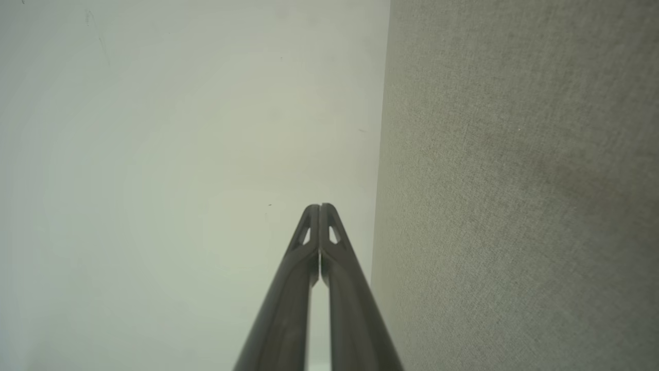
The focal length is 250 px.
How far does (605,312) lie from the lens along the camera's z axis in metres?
0.106

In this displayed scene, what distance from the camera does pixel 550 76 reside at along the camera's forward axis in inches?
4.89

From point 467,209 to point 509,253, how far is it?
0.048 metres

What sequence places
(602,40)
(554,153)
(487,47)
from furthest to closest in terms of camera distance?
(487,47) > (554,153) > (602,40)

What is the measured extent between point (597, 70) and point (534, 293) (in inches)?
4.57

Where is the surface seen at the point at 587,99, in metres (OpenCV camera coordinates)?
(0.115, -0.047, 0.108)

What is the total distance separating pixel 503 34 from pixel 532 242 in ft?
0.416

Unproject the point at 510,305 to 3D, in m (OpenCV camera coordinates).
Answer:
(0.116, 0.065, 0.160)

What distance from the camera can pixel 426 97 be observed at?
0.255 metres

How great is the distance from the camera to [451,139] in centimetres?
21.4

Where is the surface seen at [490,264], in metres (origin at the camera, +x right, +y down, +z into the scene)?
(0.113, 0.042, 0.177)

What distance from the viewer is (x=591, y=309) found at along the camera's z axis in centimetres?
11.2

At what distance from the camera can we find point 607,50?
0.098 meters

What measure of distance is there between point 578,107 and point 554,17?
48 millimetres

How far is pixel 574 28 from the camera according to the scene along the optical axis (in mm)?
109

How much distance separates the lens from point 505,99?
15.3 centimetres

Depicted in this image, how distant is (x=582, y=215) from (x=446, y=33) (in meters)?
0.179

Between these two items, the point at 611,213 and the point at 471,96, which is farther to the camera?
the point at 471,96

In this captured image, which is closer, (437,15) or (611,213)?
(611,213)

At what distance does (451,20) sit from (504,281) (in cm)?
20.6

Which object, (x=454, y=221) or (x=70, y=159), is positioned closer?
(x=454, y=221)

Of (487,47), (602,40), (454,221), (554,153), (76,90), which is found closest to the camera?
(602,40)

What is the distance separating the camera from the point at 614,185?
0.101 meters
